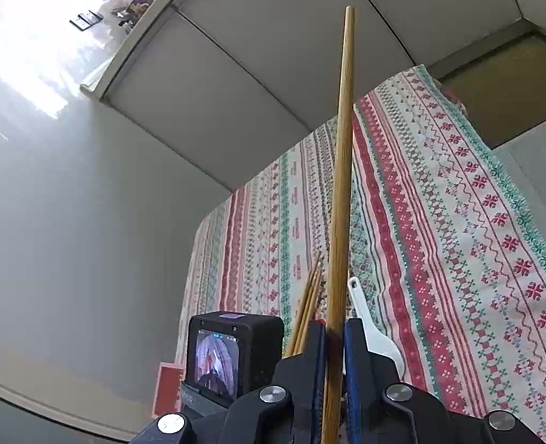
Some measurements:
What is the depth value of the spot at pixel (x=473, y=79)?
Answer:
Approx. 80.4cm
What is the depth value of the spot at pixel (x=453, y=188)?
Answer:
Approx. 32.1cm
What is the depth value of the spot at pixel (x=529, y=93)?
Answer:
Approx. 63.1cm
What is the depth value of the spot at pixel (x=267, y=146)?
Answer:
Approx. 113.1cm
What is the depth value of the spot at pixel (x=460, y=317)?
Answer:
Approx. 24.5cm
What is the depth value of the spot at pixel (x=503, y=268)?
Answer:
Approx. 23.6cm
